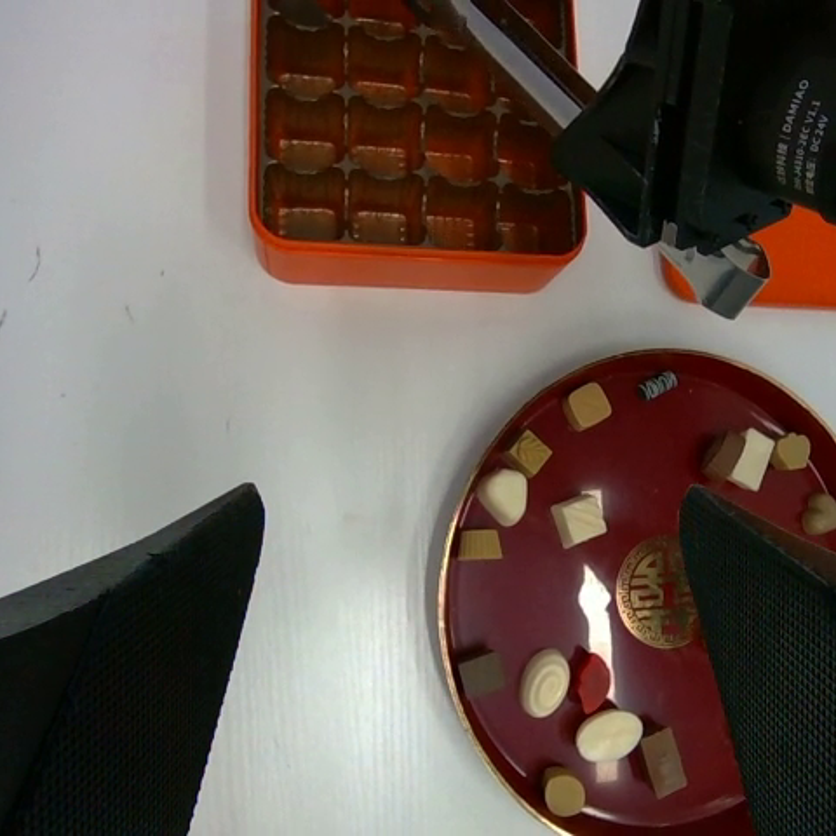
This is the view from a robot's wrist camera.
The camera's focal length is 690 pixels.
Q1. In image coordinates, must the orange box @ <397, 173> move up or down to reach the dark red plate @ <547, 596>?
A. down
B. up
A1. A

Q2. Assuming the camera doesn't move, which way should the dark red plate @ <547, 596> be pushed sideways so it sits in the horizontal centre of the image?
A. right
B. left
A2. B

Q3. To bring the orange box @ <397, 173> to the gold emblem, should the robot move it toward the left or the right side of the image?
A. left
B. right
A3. B

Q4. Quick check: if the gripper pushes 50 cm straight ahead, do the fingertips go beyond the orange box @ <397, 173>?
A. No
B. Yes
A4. B

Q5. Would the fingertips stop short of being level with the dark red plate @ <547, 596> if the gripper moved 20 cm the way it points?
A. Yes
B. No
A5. B

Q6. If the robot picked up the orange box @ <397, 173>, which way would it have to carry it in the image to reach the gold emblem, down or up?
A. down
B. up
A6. A

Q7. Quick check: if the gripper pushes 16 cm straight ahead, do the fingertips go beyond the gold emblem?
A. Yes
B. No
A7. A

